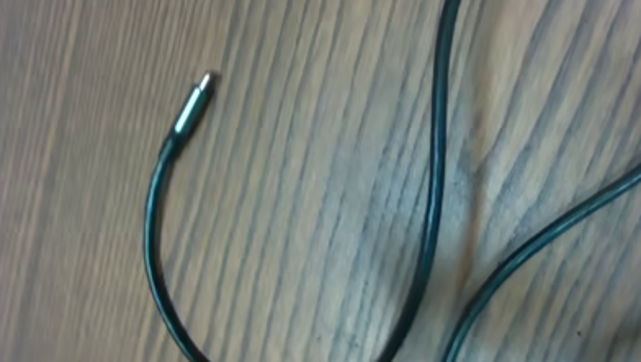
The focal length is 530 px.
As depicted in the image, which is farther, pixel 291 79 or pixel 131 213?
pixel 131 213

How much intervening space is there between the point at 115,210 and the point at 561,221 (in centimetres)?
19.7

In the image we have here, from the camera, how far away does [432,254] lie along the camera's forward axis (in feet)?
0.623

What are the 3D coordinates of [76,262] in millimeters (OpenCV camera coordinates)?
(-119, 40, 269)

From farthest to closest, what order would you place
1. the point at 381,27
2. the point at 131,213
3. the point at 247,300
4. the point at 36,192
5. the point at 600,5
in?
the point at 36,192, the point at 131,213, the point at 247,300, the point at 381,27, the point at 600,5

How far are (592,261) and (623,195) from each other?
0.023 m

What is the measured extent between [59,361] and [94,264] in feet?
0.184

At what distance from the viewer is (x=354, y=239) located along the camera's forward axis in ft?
0.669

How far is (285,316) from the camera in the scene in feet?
0.711

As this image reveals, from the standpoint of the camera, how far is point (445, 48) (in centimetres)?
19.0

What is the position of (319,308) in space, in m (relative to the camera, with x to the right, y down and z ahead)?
(0.000, 0.051, 0.210)

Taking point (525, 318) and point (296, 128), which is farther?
point (296, 128)

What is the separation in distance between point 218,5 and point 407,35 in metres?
0.086

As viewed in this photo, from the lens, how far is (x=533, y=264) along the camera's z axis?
175mm

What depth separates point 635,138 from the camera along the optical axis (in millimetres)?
162

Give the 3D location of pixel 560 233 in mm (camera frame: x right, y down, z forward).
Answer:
(81, 18, 171)

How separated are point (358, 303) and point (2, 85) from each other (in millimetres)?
223

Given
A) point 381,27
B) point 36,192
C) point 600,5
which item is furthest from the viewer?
point 36,192

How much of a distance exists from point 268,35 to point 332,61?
31 millimetres

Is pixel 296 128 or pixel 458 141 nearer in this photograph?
pixel 458 141

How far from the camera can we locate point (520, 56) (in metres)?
0.178

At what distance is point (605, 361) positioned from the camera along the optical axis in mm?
164

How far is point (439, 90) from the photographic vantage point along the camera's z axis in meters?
0.191
